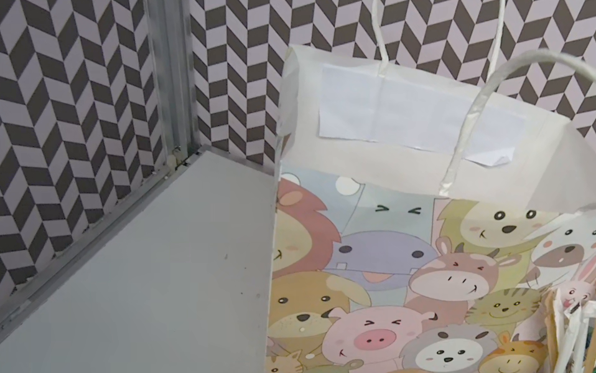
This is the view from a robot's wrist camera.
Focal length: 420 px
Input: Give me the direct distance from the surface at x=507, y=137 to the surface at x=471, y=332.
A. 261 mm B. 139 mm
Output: B
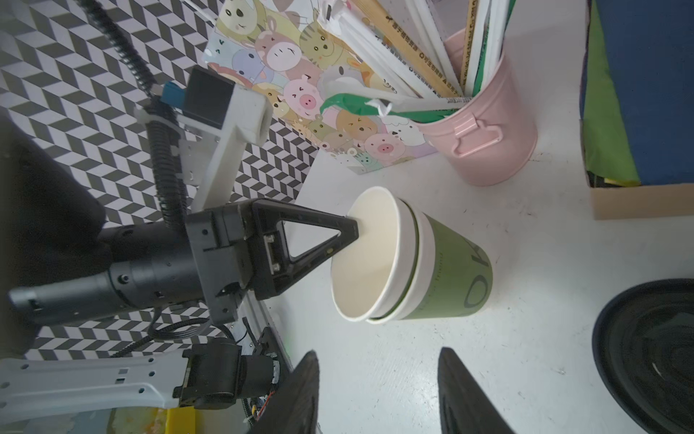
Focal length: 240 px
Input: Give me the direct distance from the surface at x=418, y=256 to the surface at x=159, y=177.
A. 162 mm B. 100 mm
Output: A
